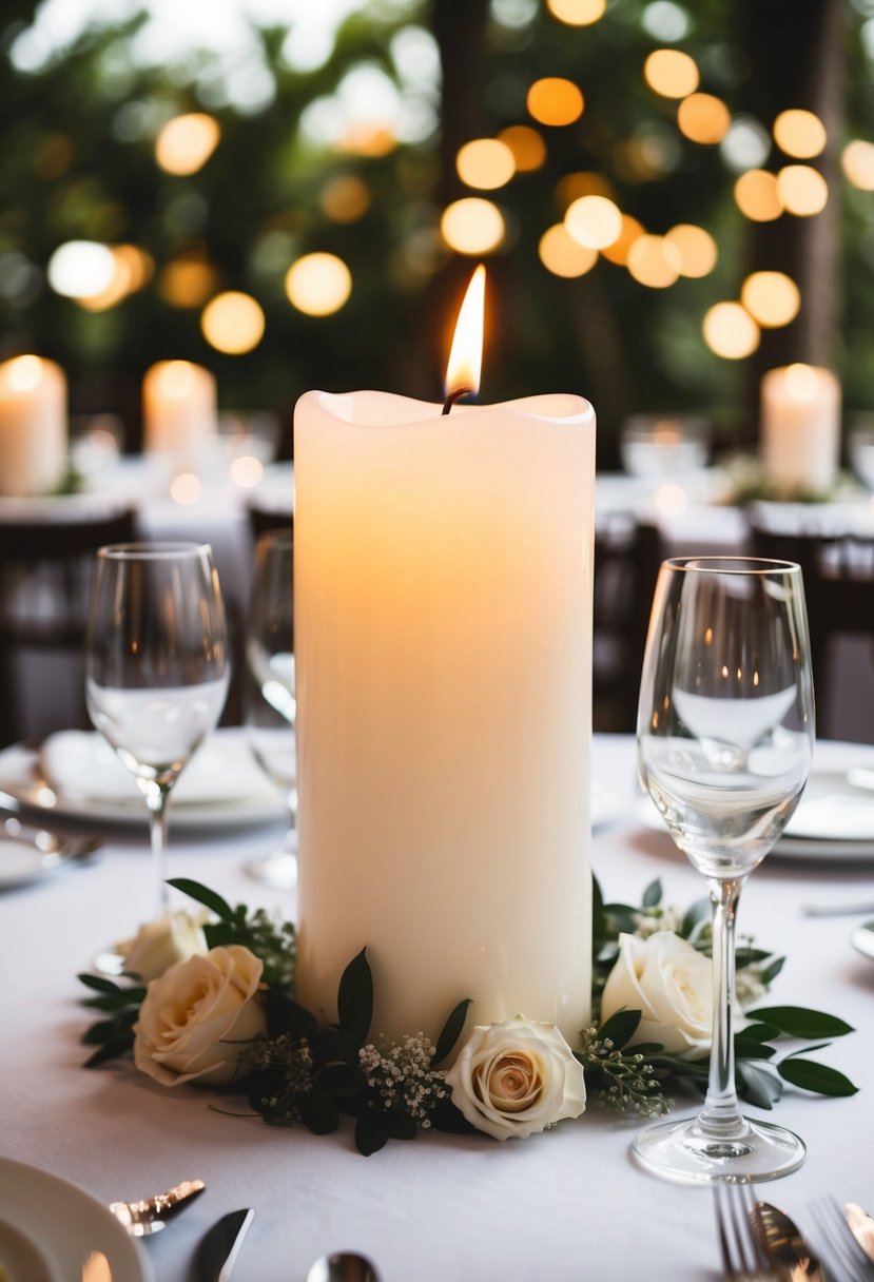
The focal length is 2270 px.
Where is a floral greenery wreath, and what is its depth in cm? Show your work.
Pixel: (406, 1072)
Endpoints: (99, 1021), (842, 1033)
Size in the image = √((842 - 99)² + (1033 - 1021)²) = 743 px
Physical size ≈ 26.5 cm
Depth = focal length × physical size / size in the image = 2270 × 26.5 / 743 = 81.0 cm
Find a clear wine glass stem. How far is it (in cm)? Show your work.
Pixel: (721, 1016)
Endpoints: (721, 1138), (726, 878)
Size in the image = √((726 - 721)² + (1138 - 878)²) = 260 px
Physical size ≈ 8.8 cm
Depth = focal length × physical size / size in the image = 2270 × 8.8 / 260 = 76.8 cm
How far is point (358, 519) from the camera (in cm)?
79.1
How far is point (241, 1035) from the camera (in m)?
0.808
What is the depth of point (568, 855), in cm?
80.9
